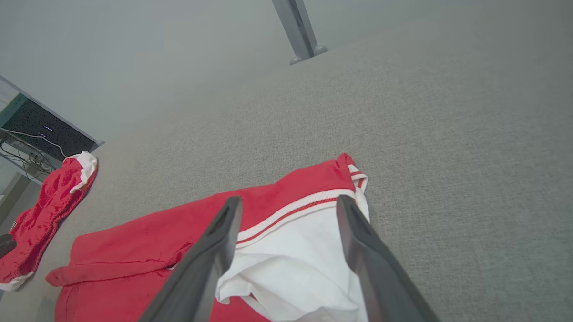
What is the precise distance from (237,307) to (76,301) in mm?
256

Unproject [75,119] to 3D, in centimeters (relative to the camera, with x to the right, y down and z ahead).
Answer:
(-84.9, -16.9, 93.5)

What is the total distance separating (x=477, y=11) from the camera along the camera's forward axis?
31.0 centimetres

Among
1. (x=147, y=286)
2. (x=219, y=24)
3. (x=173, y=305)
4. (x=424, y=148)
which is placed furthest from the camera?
(x=219, y=24)

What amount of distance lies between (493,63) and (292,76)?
252mm

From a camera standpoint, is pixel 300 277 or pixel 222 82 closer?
pixel 300 277

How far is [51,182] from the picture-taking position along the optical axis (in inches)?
20.52

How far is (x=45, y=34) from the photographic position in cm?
66.9

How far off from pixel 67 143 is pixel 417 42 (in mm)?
2101

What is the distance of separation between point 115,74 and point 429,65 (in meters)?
0.884

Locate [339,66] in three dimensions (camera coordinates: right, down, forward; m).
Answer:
(0.076, -0.134, 0.348)

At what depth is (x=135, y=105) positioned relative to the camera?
2.830 feet

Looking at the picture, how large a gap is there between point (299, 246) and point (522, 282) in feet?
0.490

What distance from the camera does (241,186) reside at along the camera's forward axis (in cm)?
27.4

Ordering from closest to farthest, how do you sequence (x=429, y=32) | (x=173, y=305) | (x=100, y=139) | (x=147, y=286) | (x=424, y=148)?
(x=173, y=305) < (x=424, y=148) < (x=147, y=286) < (x=429, y=32) < (x=100, y=139)

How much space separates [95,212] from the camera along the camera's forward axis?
39.0 cm

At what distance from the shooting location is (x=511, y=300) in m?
0.134

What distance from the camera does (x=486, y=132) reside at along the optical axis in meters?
0.201

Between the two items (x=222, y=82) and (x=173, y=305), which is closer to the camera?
(x=173, y=305)

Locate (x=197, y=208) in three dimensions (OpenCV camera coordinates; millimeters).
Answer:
(-103, 54, 265)

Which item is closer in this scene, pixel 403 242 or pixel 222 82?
pixel 403 242

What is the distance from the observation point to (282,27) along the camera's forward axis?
0.637m

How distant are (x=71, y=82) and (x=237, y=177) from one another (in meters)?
0.895
